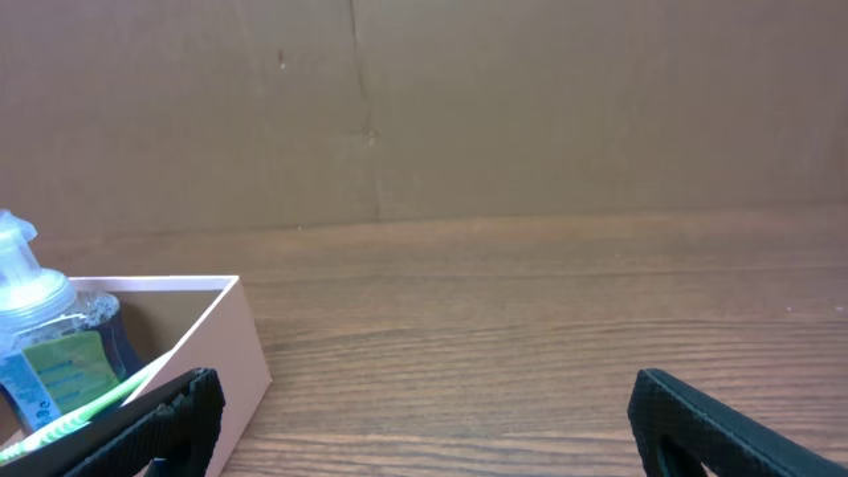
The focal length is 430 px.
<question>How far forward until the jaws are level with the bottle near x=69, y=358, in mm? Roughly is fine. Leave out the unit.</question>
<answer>152</answer>
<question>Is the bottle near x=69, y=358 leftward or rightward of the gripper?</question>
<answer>left</answer>
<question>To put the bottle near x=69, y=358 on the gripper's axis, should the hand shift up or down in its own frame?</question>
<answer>down</answer>
